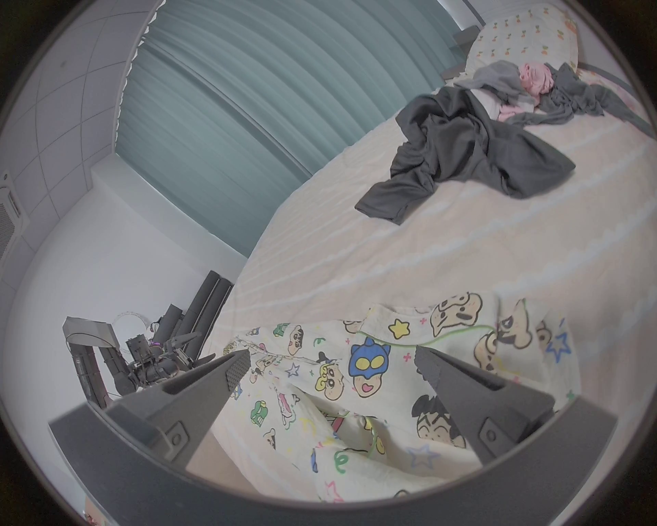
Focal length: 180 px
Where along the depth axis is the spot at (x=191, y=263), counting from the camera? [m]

Roughly 2.001 m from the viewpoint.

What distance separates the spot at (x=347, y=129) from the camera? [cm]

Close to 113.6 cm.

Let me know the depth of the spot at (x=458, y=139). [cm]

Depth: 18.7 cm.

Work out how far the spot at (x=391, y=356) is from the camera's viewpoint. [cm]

Looks like 15.4 cm.

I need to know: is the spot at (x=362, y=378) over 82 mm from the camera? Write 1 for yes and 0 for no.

1

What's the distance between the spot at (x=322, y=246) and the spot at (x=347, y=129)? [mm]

About 1212 mm apart.

